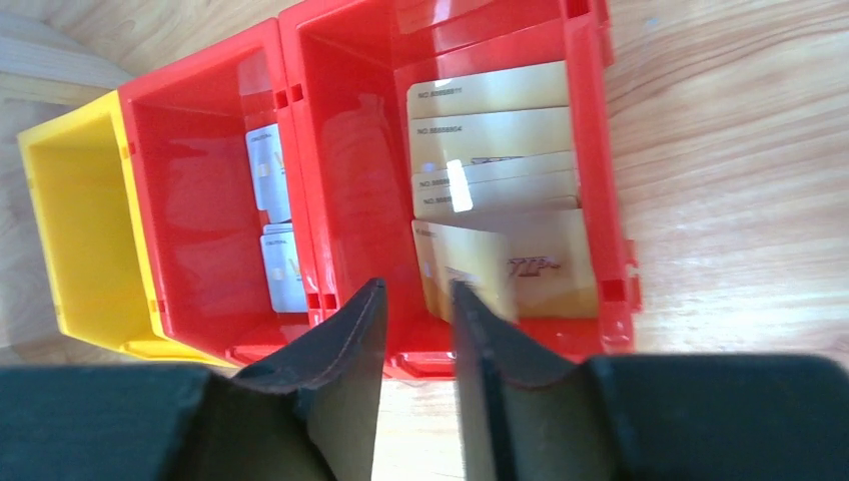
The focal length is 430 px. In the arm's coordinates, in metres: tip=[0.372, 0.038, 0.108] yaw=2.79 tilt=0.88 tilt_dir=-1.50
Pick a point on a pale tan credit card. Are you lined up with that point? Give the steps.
Pale tan credit card: pixel (470, 251)
Going straight down, the gripper lands at: (474, 260)
Error right in the image: about -0.003 m
Error up in the image: about 0.004 m
Image right, in the arm's axes = (cos(yaw), sin(yaw)) = (cos(2.79), sin(2.79)) = (-0.939, 0.344)
Image up, in the arm's axes = (-sin(yaw), cos(yaw)) = (-0.344, -0.939)
Move = error right * image right + error up * image up = -0.003 * (-0.939, 0.344) + 0.004 * (-0.344, -0.939) = (0.001, -0.005) m
New position = tip + move = (0.372, 0.038) + (0.001, -0.005) = (0.373, 0.033) m
Length of the move = sqrt(0.001^2 + (-0.005)^2) = 0.005 m
Lined up (within 0.02 m)? 0.005 < 0.02, so yes
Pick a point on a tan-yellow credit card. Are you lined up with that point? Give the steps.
Tan-yellow credit card: pixel (526, 87)
Going straight down, the gripper lands at: (474, 260)
Error right in the image: about 0.022 m
Error up in the image: about 0.084 m
Image right, in the arm's axes = (cos(yaw), sin(yaw)) = (cos(2.79), sin(2.79)) = (-0.939, 0.344)
Image up, in the arm's axes = (-sin(yaw), cos(yaw)) = (-0.344, -0.939)
Move = error right * image right + error up * image up = 0.022 * (-0.939, 0.344) + 0.084 * (-0.344, -0.939) = (-0.050, -0.071) m
New position = tip + move = (0.372, 0.038) + (-0.050, -0.071) = (0.322, -0.033) m
Length of the move = sqrt((-0.050)^2 + (-0.071)^2) = 0.087 m
Lined up (within 0.02 m)? 0.087 >= 0.02, so no
